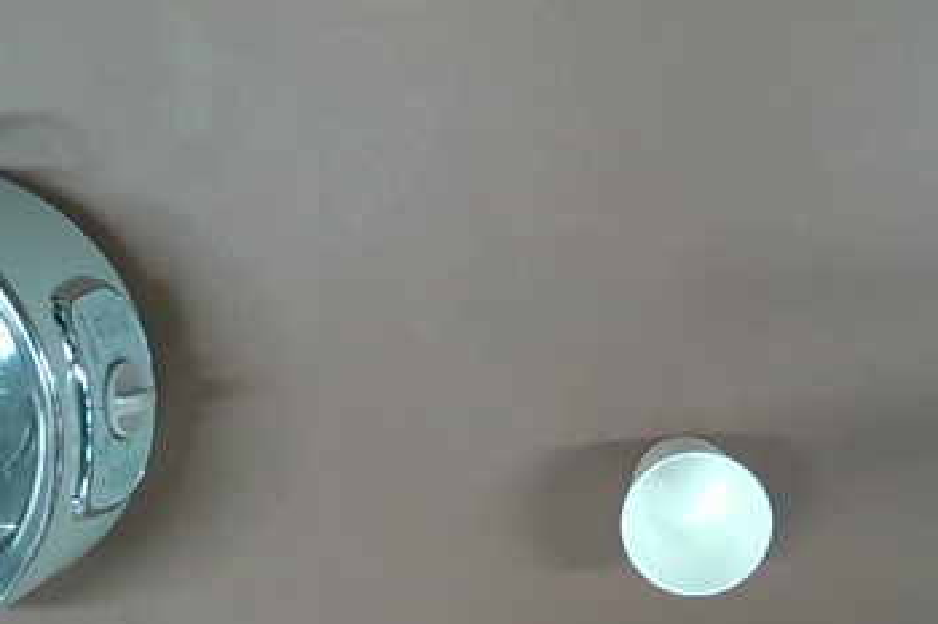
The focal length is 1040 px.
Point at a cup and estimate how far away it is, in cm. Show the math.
Location: (700, 512)
Edge pixels: (630, 488), (764, 555)
Span in pixels = sqrt((764 - 630)^2 + (555 - 488)^2) = 150 px
Real span: about 7.6 cm
Distance from the camera = focal length * real span / span in pixels = 1040 * 7.6 / 150 = 52.7 cm
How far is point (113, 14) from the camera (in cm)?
58.1
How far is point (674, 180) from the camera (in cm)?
58.9
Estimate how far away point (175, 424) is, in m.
0.620
